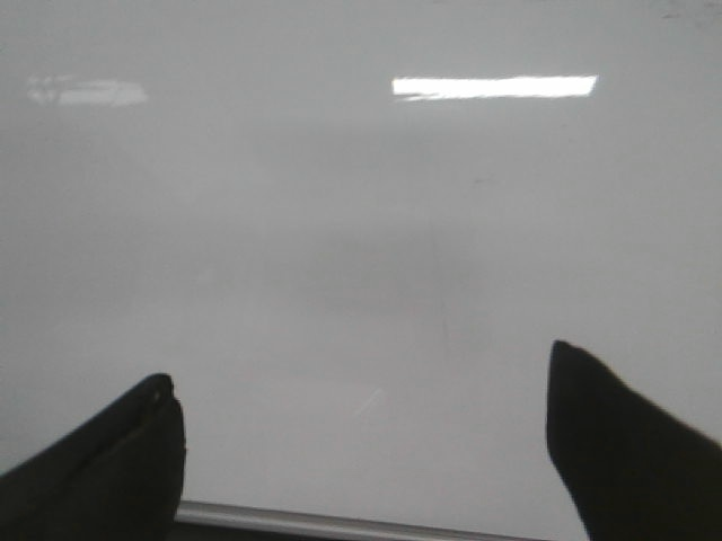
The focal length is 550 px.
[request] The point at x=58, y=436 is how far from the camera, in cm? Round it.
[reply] 42 centimeters
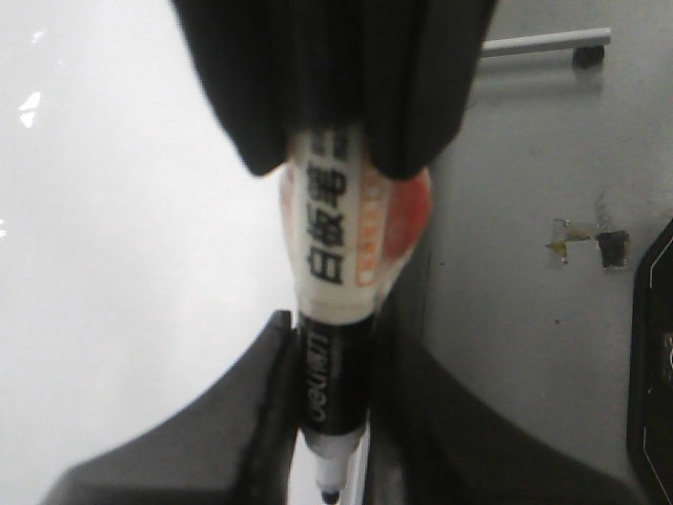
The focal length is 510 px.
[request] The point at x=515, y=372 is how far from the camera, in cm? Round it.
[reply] 98 centimeters
